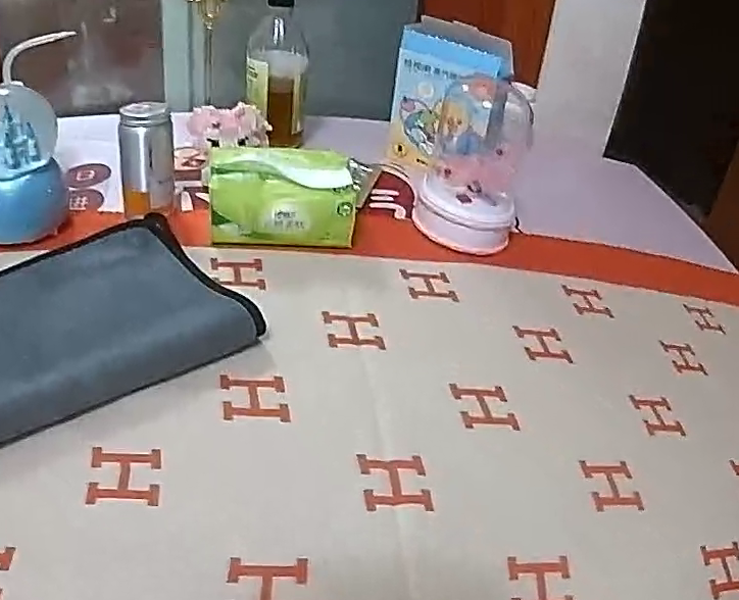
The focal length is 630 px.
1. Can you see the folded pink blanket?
No.
2. Estimate how far from the lens the surface at (106, 92) is.
Approximately 33.4in.
3. Give a pixel on a grey towel, and its distance along the optical axis in inches.
(50, 342), 16.5in
